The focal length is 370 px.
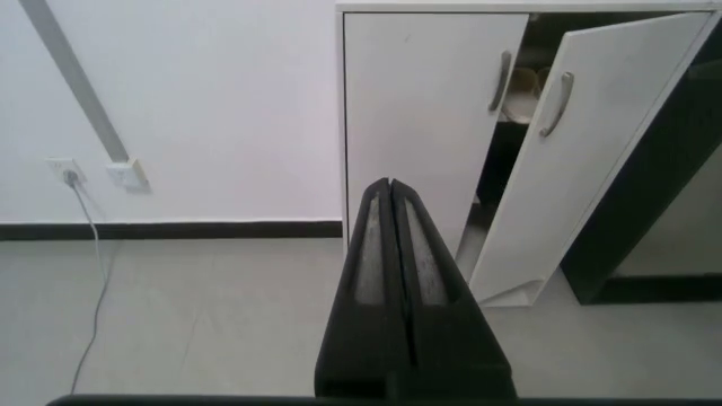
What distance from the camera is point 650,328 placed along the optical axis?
3.202 ft

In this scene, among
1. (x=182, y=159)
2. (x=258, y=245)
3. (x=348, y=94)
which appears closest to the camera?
(x=348, y=94)

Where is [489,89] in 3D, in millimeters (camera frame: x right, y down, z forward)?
(187, -170, 532)

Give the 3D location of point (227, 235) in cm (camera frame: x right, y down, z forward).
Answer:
(-40.1, 8.3, 112.2)

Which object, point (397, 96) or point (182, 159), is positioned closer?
point (397, 96)

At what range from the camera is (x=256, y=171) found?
38.11 inches

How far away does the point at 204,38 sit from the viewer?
0.728 metres

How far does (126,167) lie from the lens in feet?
3.006

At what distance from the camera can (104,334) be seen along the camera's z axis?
3.093 feet

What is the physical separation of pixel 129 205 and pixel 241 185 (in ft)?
1.121

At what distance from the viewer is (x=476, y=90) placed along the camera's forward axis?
0.531 metres

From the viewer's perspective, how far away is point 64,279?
1.050 meters

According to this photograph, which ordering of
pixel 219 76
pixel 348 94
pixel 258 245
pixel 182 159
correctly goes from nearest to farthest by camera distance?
pixel 348 94 < pixel 219 76 < pixel 182 159 < pixel 258 245

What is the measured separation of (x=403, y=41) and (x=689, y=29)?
1.250 ft

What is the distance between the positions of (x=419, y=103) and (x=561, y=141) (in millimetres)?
237

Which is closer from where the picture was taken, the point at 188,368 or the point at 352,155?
the point at 352,155

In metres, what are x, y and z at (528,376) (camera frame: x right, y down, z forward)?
(0.409, 0.407, 0.888)

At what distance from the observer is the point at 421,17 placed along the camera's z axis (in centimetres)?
45.1

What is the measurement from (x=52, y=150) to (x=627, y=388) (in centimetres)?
151.2

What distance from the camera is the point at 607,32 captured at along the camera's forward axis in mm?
465

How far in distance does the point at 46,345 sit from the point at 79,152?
0.492 m

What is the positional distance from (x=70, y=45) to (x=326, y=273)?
2.537 feet

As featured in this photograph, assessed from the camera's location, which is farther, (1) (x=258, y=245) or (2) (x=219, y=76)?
(1) (x=258, y=245)
